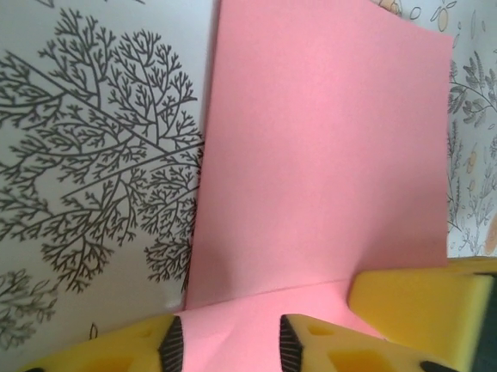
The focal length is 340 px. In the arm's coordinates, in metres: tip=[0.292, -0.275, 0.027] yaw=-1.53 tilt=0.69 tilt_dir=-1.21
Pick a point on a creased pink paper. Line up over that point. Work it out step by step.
Creased pink paper: at (323, 175)
Going straight down, the gripper lands at: (209, 313)
Error right in the picture: about 0.048 m
Error up in the picture: about 0.037 m
Picture right, in the arm's axes = (cos(yaw), sin(yaw)) = (cos(-1.53), sin(-1.53)) = (0.041, -0.999)
Picture up, in the arm's axes = (-sin(yaw), cos(yaw)) = (0.999, 0.041)
Move = error right * picture right + error up * picture up = 0.048 * (0.041, -0.999) + 0.037 * (0.999, 0.041) = (0.039, -0.046) m
Goal = tip + move = (0.292, -0.275) + (0.039, -0.046) = (0.331, -0.321) m
Distance to move = sqrt(0.039^2 + (-0.046)^2) = 0.060 m
Lined up to begin with (within 0.02 m)? 0.060 >= 0.02, so no
